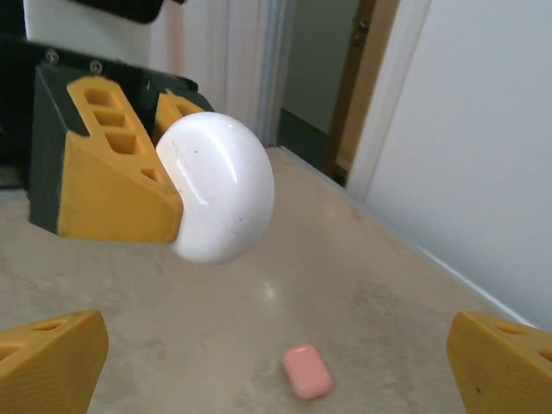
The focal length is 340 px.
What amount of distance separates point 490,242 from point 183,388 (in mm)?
556

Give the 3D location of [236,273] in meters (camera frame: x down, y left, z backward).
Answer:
(0.104, 0.062, -0.517)

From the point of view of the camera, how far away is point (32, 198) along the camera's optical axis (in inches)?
4.85

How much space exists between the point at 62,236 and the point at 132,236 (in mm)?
24

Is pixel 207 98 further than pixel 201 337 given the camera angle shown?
Yes

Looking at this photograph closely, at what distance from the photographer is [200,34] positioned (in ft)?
2.282

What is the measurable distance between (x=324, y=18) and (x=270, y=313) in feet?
9.368

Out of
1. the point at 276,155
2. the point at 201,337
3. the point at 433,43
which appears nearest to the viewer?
the point at 201,337

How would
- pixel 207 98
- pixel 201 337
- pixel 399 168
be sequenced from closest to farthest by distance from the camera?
pixel 201 337 < pixel 399 168 < pixel 207 98

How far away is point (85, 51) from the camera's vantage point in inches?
5.60

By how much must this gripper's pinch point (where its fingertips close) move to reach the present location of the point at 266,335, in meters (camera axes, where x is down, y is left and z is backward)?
(0.132, 0.016, -0.344)

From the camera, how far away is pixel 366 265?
568 mm

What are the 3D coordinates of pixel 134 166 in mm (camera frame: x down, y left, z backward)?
(-12, 44, -103)

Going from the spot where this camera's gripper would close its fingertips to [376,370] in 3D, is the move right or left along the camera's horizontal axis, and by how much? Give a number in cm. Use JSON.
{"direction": "right", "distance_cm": 12.2}

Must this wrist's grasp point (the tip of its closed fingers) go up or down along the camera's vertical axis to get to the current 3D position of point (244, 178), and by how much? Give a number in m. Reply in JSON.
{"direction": "up", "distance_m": 0.043}

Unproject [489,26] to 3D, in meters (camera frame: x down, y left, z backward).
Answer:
(-0.278, -0.329, -0.517)

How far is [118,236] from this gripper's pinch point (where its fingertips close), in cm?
5.9

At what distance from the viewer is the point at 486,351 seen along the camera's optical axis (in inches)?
3.09

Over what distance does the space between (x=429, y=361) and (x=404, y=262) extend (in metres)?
0.185

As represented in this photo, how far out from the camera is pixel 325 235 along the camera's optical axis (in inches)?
24.39

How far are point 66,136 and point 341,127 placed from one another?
6.051ft

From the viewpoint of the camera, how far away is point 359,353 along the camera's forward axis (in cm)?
43.3

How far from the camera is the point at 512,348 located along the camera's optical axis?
70 mm

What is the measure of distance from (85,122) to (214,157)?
43mm

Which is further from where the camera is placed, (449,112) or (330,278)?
(449,112)

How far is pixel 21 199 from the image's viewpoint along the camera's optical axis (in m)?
0.593

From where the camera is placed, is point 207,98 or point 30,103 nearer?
point 30,103
